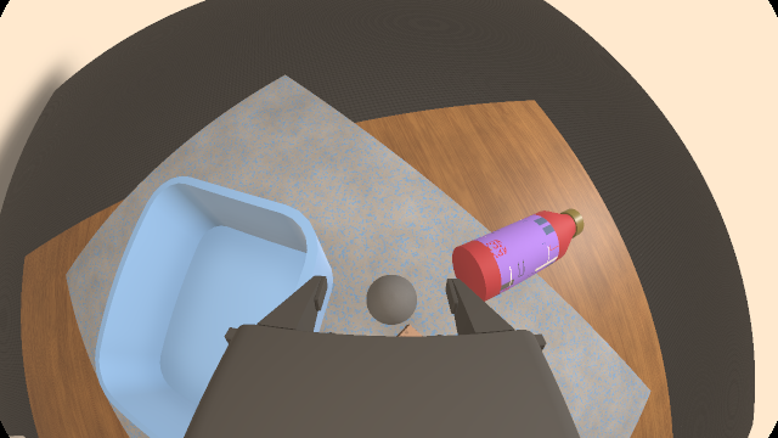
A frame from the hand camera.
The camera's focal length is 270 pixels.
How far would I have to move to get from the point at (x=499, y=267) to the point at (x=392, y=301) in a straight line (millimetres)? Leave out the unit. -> 84
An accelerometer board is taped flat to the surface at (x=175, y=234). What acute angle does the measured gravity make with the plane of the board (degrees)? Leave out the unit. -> 0
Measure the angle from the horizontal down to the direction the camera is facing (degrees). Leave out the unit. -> 65
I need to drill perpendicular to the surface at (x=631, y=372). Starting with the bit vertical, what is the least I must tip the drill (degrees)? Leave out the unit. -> 2
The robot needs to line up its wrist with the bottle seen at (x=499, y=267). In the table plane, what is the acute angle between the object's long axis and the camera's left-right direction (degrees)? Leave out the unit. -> 22
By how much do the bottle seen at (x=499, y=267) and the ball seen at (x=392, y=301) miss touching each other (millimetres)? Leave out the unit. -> 45
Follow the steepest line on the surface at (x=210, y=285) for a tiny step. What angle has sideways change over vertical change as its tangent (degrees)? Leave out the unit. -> 90
